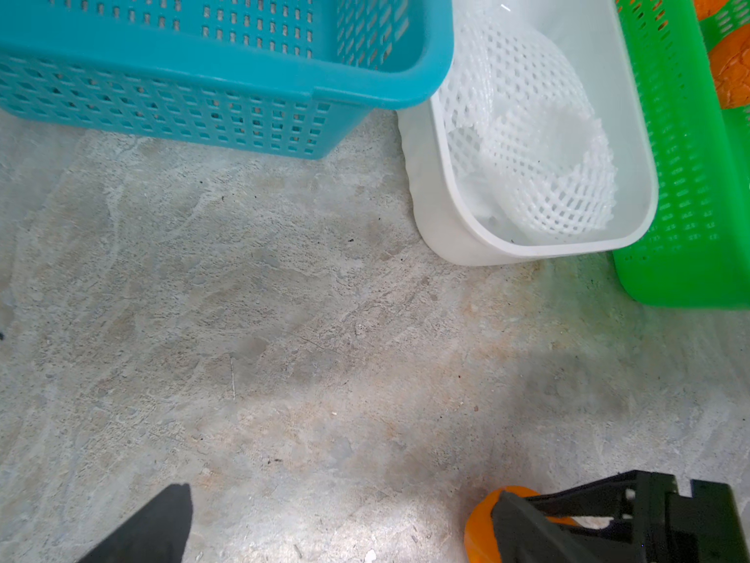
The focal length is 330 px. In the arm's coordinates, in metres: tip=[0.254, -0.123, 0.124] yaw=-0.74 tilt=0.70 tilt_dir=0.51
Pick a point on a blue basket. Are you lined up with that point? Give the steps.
Blue basket: at (264, 76)
Where the gripper would land if it went straight down: (299, 431)
Gap right in the image: about -0.029 m
Gap up in the image: about 0.133 m
Image right, in the arm's axes = (cos(yaw), sin(yaw)) = (cos(-0.74), sin(-0.74)) = (0.738, -0.674)
Image up, in the arm's axes = (-sin(yaw), cos(yaw)) = (0.674, 0.738)
Move = gap right * image right + gap up * image up = -0.029 * (0.738, -0.674) + 0.133 * (0.674, 0.738) = (0.068, 0.118) m
Goal = tip + move = (0.254, -0.123) + (0.068, 0.118) = (0.322, -0.005) m
Distance to move = sqrt(0.068^2 + 0.118^2) = 0.136 m
Lined up (within 0.02 m)? 0.136 >= 0.02, so no
